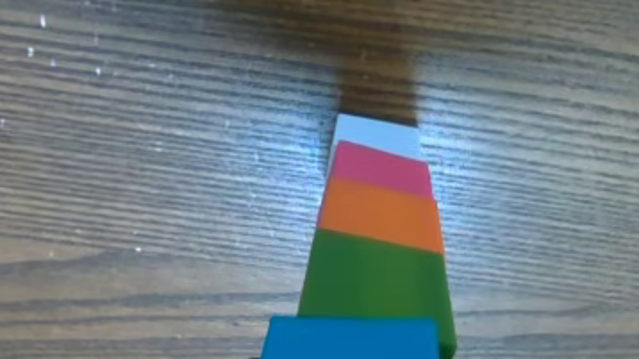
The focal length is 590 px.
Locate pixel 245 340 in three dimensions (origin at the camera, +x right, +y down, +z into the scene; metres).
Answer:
(-0.029, 0.063, 0.226)

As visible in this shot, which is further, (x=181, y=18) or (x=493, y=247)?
(x=493, y=247)

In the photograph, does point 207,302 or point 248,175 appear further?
point 207,302

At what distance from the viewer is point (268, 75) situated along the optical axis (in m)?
0.180

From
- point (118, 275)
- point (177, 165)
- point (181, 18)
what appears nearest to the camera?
point (181, 18)

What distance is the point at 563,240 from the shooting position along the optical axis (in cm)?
19.5

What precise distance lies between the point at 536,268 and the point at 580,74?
0.070 metres

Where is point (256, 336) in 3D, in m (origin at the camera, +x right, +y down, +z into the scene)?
(-0.024, 0.061, 0.225)

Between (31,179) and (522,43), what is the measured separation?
0.165 metres

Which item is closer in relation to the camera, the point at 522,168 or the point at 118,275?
the point at 522,168

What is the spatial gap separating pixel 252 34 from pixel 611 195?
0.126 m

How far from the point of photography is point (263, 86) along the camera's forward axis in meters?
0.182

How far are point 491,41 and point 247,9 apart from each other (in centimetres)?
7.1

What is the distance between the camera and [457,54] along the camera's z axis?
172 millimetres

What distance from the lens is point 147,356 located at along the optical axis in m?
0.234

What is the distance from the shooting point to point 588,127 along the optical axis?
0.178 m

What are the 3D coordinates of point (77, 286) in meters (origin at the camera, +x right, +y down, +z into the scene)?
(-0.090, 0.040, 0.221)

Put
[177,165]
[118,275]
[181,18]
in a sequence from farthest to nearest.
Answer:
[118,275], [177,165], [181,18]

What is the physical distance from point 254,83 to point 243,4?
2.3cm

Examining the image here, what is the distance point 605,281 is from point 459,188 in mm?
66

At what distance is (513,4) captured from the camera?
0.165 meters

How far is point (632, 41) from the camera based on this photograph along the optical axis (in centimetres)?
16.6

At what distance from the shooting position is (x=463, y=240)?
7.83 inches
